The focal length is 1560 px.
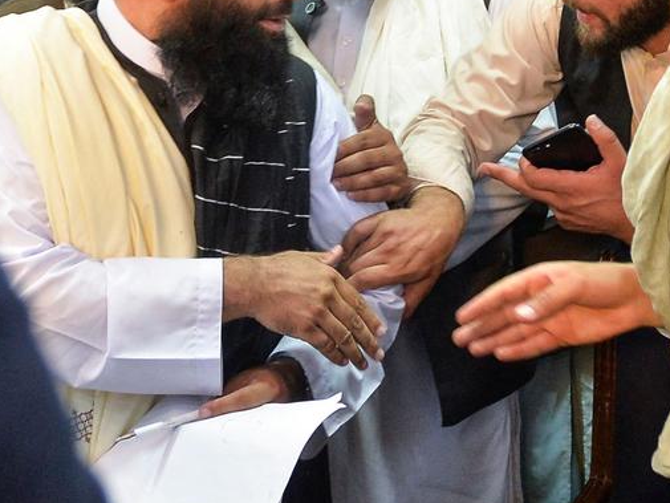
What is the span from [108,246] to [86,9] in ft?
1.58

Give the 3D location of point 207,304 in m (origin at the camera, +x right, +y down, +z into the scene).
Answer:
(-0.19, 0.08, 2.34)

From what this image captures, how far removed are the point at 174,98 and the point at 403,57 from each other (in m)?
0.86

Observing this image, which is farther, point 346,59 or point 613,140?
point 346,59

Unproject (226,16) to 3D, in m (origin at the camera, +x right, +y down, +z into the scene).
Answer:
(-0.18, -0.38, 2.54)

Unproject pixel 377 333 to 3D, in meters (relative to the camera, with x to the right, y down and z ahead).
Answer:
(0.07, 0.13, 2.50)

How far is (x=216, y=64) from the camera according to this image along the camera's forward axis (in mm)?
2504

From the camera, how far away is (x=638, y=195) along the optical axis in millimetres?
2229

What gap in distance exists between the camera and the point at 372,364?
8.64 ft

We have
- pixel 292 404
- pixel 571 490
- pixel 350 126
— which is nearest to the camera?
pixel 292 404

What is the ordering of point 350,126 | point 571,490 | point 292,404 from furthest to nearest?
point 571,490 > point 350,126 > point 292,404

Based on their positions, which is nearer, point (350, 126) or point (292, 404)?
point (292, 404)

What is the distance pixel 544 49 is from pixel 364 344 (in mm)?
807

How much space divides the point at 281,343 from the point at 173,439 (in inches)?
13.5

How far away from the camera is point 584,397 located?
3.24m

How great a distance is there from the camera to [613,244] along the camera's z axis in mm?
2838

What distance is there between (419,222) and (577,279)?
54 centimetres

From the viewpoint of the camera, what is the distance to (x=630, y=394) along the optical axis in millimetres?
2575

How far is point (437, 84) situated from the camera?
3204mm

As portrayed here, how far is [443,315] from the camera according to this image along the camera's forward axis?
121 inches

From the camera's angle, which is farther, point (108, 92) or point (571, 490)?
point (571, 490)

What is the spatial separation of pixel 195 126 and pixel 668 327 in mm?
810

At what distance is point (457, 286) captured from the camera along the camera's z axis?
10.1 feet
